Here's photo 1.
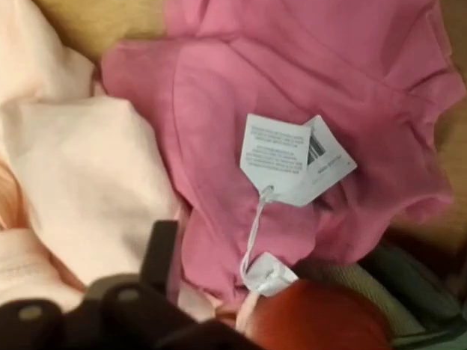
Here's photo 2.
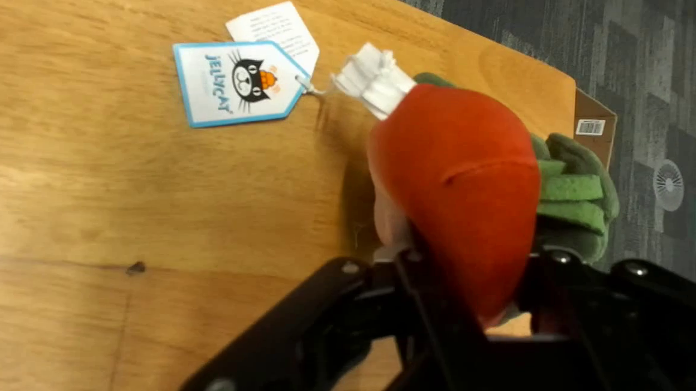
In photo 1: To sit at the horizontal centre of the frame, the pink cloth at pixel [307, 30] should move left.
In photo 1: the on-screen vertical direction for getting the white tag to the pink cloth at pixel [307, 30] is up
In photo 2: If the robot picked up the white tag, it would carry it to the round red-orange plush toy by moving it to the right in the frame.
